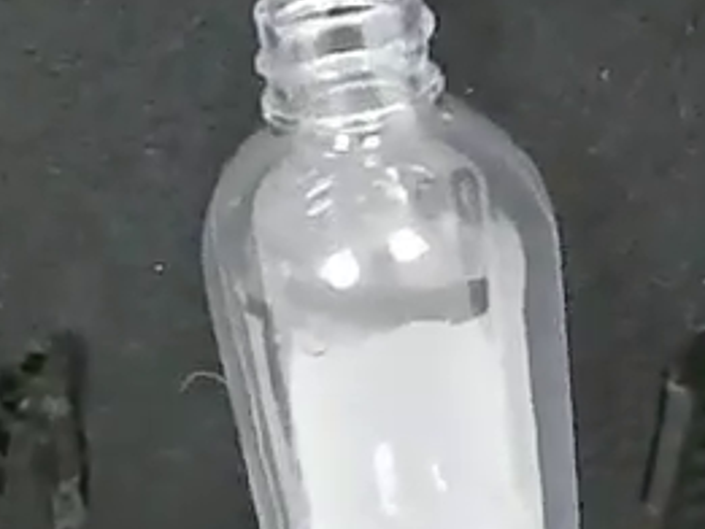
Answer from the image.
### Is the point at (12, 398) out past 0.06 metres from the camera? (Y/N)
Y

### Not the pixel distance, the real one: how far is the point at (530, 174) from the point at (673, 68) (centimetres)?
2.3 centimetres

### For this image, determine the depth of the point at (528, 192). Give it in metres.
0.166 metres

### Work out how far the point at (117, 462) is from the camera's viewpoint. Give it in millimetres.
184 millimetres

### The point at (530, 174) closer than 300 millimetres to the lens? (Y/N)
Y

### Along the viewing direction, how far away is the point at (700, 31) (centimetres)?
16.3 centimetres

